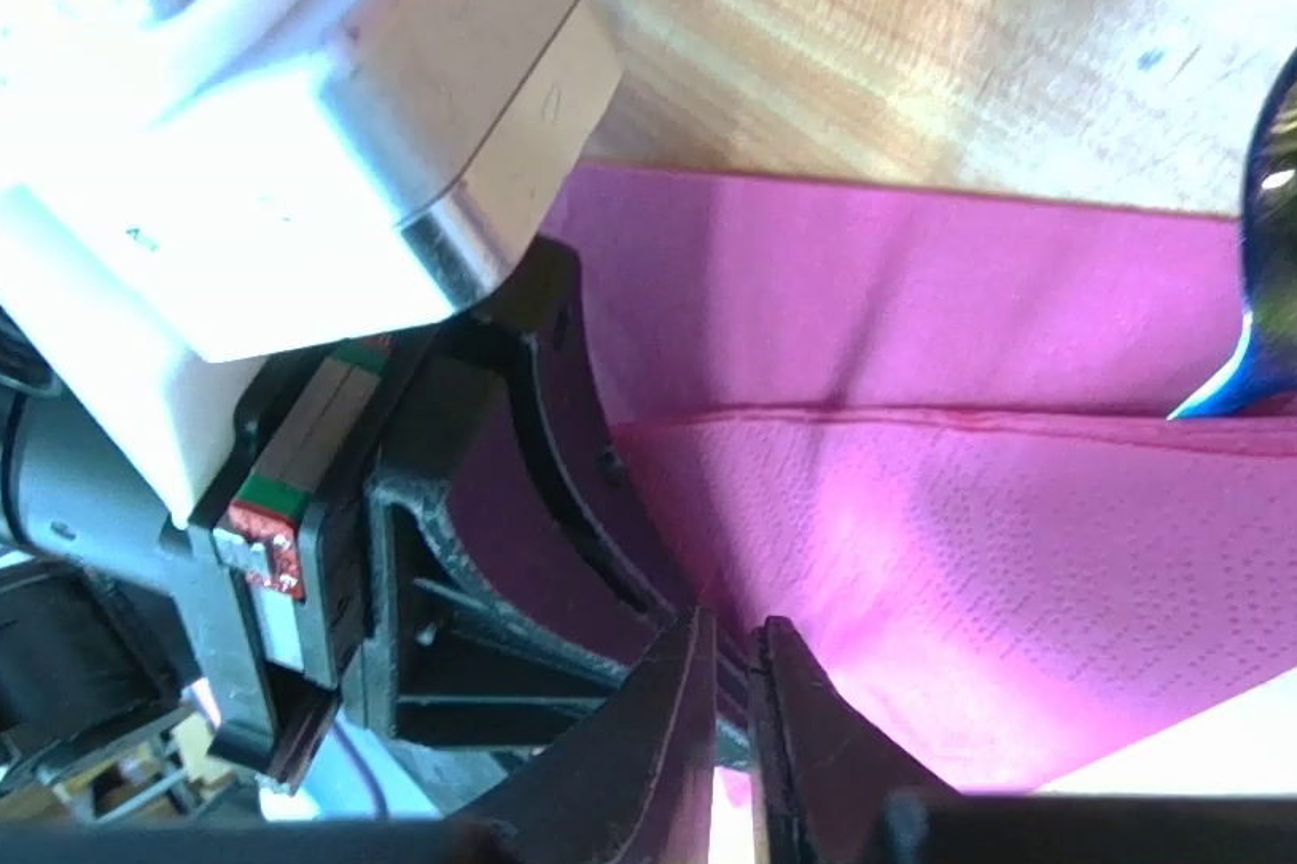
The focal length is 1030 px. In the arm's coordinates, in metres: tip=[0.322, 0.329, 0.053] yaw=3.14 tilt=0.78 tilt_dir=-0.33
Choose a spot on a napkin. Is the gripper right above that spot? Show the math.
Napkin: at (896, 358)
Going straight down, the gripper lands at: (881, 514)
Offset right in the image ≈ 0.000 m
Offset up in the image ≈ 0.029 m
Image right, in the arm's axes = (cos(yaw), sin(yaw)) = (cos(3.14), sin(3.14)) = (-1.000, 0.002)
Image up, in the arm's axes = (-sin(yaw), cos(yaw)) = (-0.002, -1.000)
Move = offset right × image right + offset up × image up = 0.000 × (-1.000, 0.002) + 0.029 × (-0.002, -1.000) = (0.000, -0.029) m
New position = tip + move = (0.322, 0.329) + (0.000, -0.029) = (0.322, 0.300) m
Length of the move = √(0.000² + (-0.029)²) = 0.029 m
Lined up (within 0.02 m)? 0.029 ≥ 0.02, so no
